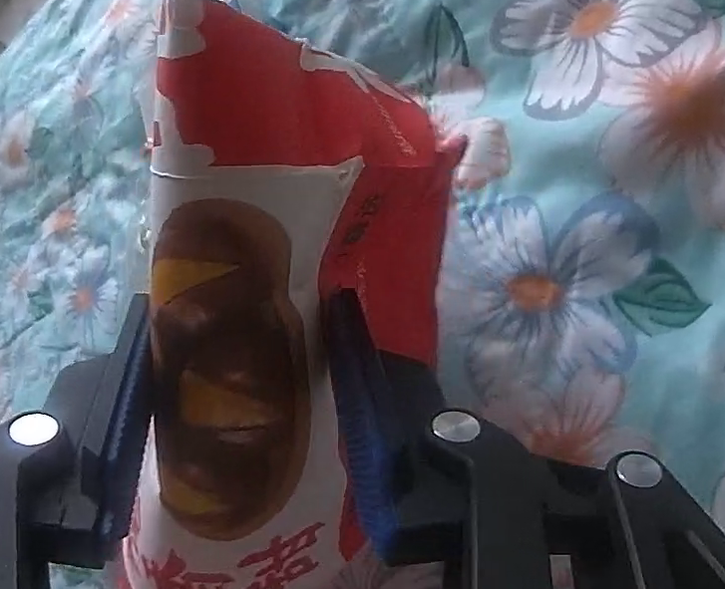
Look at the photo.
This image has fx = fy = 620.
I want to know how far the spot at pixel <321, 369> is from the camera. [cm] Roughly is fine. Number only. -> 12
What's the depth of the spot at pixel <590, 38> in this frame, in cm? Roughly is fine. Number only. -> 19
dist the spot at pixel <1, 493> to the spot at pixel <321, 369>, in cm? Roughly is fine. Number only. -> 6
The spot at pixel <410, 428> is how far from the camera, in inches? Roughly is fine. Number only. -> 4
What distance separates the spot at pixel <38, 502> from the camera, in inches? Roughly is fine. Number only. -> 3
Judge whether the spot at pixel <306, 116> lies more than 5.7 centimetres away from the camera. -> Yep
